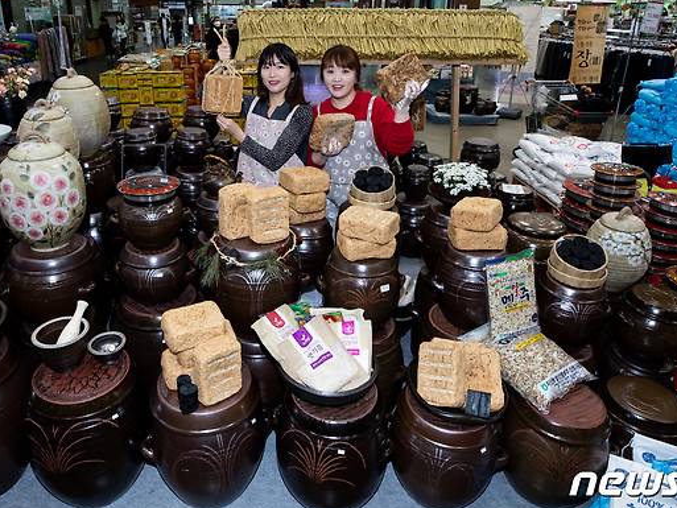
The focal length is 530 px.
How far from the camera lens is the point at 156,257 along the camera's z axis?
89.8 inches

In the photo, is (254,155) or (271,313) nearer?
(271,313)

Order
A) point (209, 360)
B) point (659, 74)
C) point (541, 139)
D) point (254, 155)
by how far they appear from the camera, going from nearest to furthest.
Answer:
point (209, 360) → point (254, 155) → point (541, 139) → point (659, 74)

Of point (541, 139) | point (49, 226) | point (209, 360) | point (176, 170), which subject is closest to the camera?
point (209, 360)

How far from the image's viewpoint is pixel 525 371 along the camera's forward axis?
6.44 feet

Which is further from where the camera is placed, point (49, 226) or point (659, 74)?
point (659, 74)

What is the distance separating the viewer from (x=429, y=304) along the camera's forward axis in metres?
2.61

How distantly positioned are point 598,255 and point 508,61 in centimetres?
202

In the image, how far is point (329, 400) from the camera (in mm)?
1694

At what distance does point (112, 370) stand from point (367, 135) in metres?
1.84

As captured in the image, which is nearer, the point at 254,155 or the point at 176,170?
the point at 254,155

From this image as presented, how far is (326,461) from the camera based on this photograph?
1.75 m

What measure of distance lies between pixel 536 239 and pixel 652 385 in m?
0.76

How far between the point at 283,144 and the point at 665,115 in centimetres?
444

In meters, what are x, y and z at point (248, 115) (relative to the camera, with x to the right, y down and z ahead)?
(-0.49, -0.76, 2.91)

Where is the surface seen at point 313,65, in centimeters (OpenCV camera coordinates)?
(-19, -139, 394)

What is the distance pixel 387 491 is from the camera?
208 centimetres

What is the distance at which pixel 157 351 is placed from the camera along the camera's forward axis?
2.31 meters

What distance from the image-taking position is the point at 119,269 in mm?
2321

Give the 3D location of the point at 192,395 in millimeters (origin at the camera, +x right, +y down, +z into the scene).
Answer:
(-456, 439, 1642)

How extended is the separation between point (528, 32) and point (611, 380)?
21.9 ft

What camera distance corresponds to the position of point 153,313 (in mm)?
2315

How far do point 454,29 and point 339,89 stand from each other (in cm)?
121
